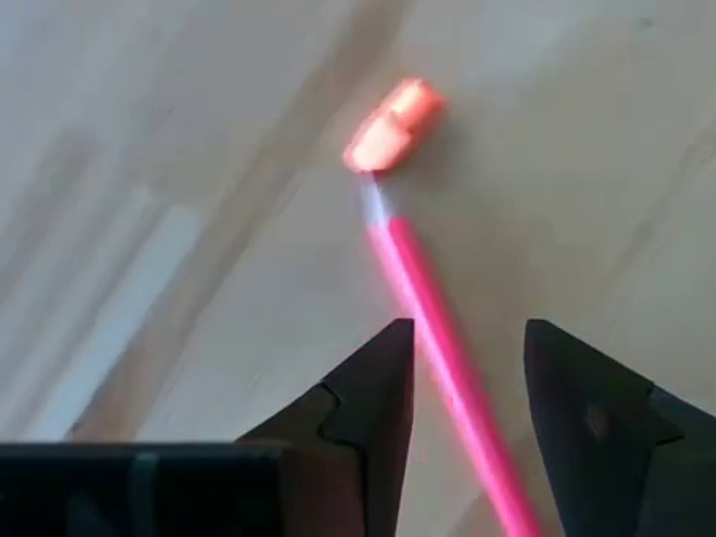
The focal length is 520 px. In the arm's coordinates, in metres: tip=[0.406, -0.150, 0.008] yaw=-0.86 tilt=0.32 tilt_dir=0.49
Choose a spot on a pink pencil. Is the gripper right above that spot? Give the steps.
Pink pencil: at (390, 228)
Going straight down, the gripper lands at: (466, 328)
Gap right in the picture ≈ -0.018 m
Gap up in the picture ≈ 0.025 m
Picture right, in the arm's axes = (cos(yaw), sin(yaw)) = (cos(-0.86), sin(-0.86)) = (0.652, -0.758)
Picture up, in the arm's axes = (-sin(yaw), cos(yaw)) = (0.758, 0.652)
Move = gap right * picture right + gap up * picture up = -0.018 * (0.652, -0.758) + 0.025 * (0.758, 0.652) = (0.007, 0.030) m
Goal = tip + move = (0.406, -0.150) + (0.007, 0.030) = (0.413, -0.120) m
Distance to move = sqrt(0.007^2 + 0.030^2) = 0.031 m
Lined up (within 0.02 m)? 0.031 >= 0.02, so no
